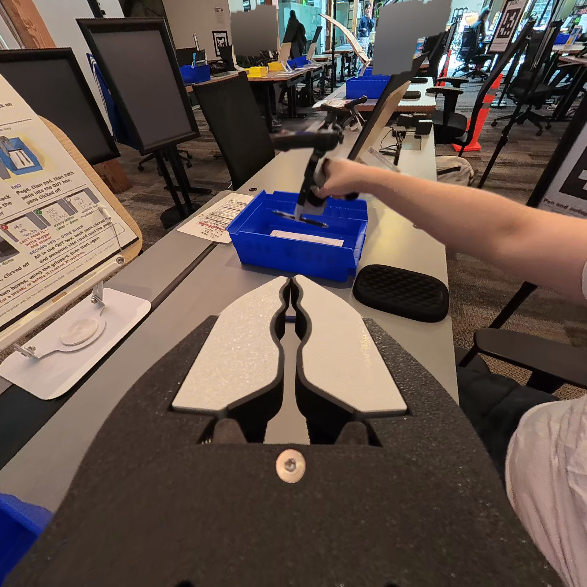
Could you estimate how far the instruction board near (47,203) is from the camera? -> Looks like 35.5 cm.
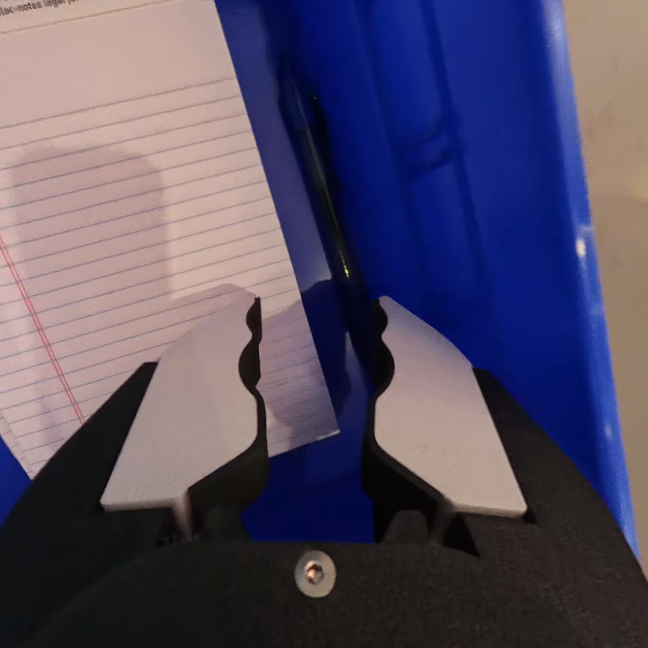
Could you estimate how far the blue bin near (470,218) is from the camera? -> Looks like 9.0 cm.
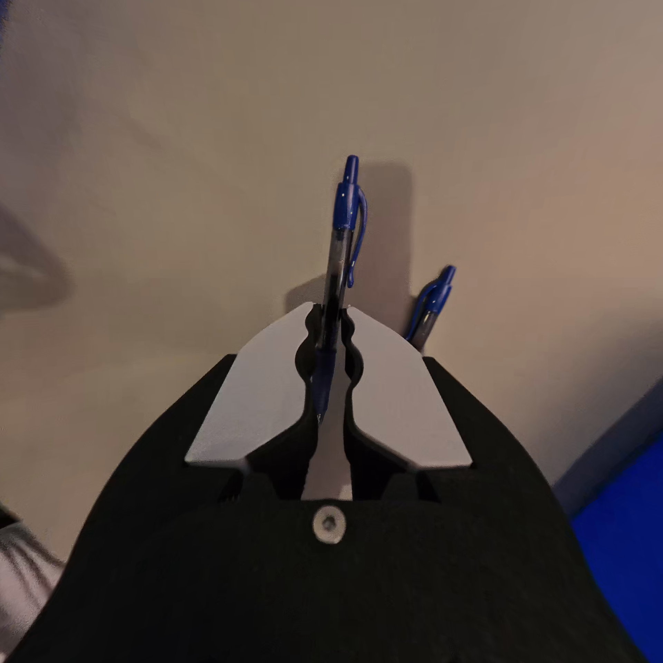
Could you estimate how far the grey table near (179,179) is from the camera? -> Looks like 18.8 cm.
